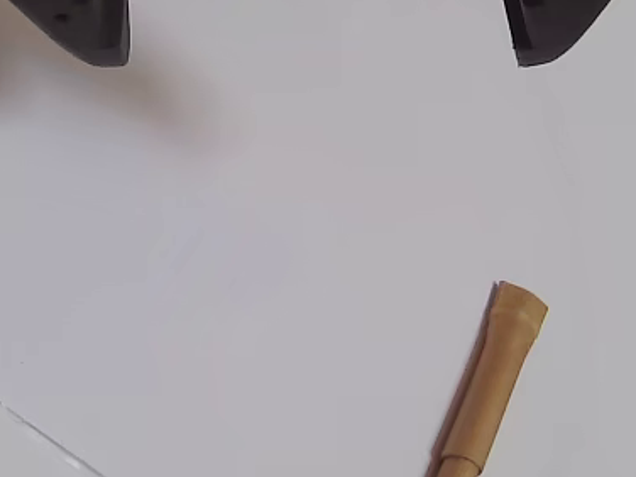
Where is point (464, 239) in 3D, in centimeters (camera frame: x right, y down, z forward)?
(7.4, 0.0, 23.6)

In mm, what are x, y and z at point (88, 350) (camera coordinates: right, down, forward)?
(-78, 39, 134)

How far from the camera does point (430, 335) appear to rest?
0.708 feet

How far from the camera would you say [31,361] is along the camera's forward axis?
0.408 feet

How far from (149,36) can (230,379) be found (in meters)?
0.141

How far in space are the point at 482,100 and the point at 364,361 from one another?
166 millimetres

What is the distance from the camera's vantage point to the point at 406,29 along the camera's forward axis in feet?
0.764

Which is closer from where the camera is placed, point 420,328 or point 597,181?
point 420,328

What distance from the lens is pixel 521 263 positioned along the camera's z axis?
0.257 m

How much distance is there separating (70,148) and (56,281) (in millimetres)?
48

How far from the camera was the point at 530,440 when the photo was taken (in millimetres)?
245

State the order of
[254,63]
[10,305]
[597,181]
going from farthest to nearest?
[597,181] > [254,63] > [10,305]

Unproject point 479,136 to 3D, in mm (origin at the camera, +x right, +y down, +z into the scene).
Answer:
(89, -59, 252)

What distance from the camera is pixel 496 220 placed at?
250mm

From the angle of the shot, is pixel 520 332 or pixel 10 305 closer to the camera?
pixel 10 305

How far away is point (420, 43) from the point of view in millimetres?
236

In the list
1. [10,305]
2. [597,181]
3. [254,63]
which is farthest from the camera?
[597,181]

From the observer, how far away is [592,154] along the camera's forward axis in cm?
30.5

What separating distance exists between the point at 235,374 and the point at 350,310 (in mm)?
59

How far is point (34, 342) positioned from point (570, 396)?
273 mm

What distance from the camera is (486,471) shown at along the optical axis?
227 mm

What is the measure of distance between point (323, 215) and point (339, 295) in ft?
0.117
